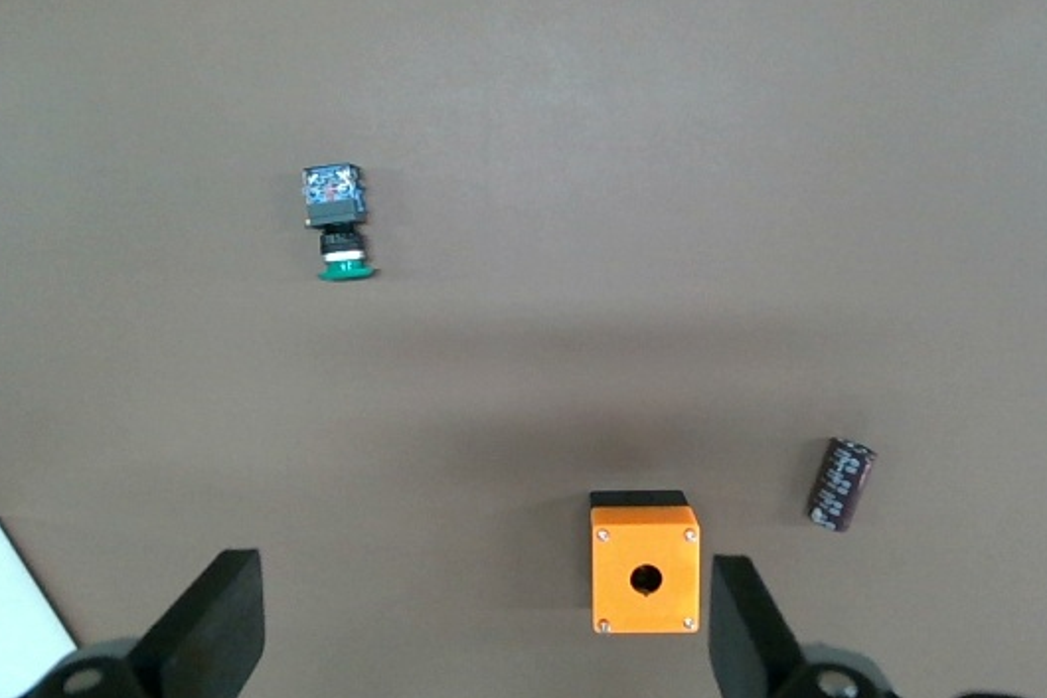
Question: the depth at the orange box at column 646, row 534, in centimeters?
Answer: The camera is 51.2 cm from the orange box at column 646, row 534.

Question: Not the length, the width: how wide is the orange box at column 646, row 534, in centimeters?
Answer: 7.3 cm, roughly.

